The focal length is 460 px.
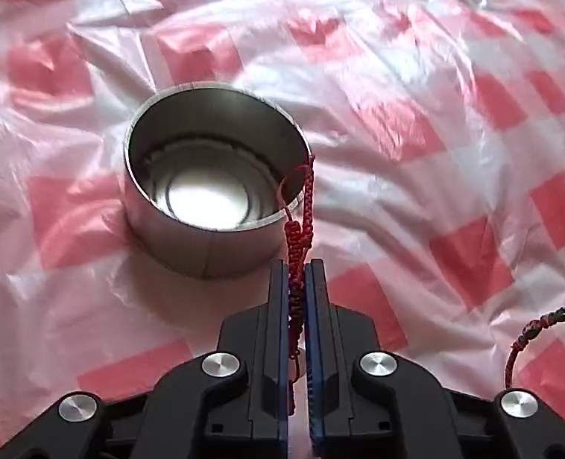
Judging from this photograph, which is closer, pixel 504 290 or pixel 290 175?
pixel 290 175

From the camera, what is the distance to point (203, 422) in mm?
71

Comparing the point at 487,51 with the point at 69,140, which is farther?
the point at 487,51

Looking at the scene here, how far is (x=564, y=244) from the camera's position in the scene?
320 millimetres

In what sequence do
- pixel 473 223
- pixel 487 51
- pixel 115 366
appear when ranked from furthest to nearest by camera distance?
pixel 487 51 > pixel 473 223 > pixel 115 366

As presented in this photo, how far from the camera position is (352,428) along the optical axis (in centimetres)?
7.2

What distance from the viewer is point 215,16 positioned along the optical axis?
33.4 cm

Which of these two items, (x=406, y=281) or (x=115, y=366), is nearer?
(x=115, y=366)

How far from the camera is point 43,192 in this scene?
22.6cm

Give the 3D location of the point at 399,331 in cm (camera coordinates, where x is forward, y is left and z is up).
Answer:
(24.6, -6.4, -5.8)

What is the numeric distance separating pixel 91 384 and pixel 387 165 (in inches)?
8.76

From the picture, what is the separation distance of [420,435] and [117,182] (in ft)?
0.736

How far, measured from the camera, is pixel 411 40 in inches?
15.34

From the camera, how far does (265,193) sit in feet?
0.872

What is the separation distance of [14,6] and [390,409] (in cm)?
35.5

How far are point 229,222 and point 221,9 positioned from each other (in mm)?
196

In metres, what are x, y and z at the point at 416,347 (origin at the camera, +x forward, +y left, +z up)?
(0.246, -0.074, -0.068)

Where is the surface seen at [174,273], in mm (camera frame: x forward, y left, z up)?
(237, 57, -24)

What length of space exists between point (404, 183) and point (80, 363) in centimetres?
22.3

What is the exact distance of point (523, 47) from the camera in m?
0.433

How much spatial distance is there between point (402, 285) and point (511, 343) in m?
0.092

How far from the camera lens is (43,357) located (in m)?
0.194

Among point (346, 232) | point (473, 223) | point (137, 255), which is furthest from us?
point (473, 223)
